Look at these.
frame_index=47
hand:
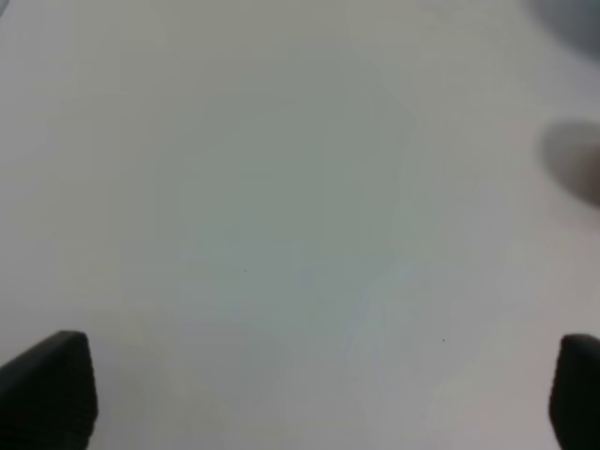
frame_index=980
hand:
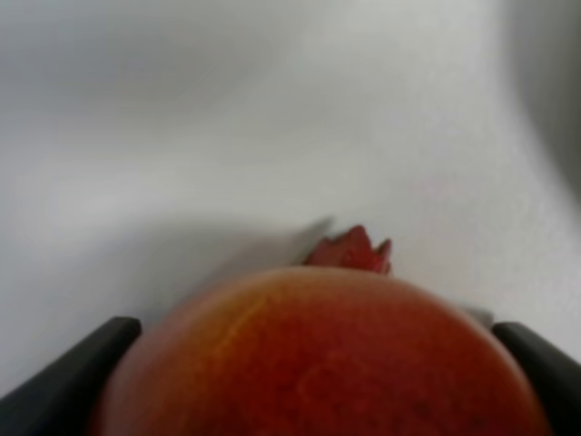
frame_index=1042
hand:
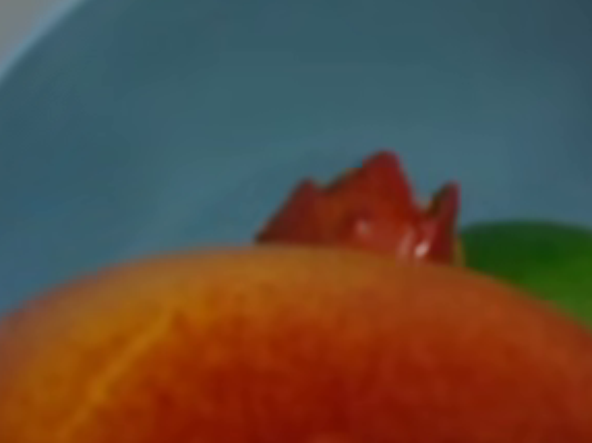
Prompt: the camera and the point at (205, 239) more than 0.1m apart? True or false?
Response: True.

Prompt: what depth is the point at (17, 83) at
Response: 0.175m.

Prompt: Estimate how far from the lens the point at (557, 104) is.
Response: 0.238m or so.

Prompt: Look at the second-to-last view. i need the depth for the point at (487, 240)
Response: 0.108m or so.

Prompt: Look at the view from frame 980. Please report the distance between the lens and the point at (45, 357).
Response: Somewhere near 0.108m.

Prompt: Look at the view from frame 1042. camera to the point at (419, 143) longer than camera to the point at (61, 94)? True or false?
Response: True.

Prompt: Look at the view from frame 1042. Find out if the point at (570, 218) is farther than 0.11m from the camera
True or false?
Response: True.

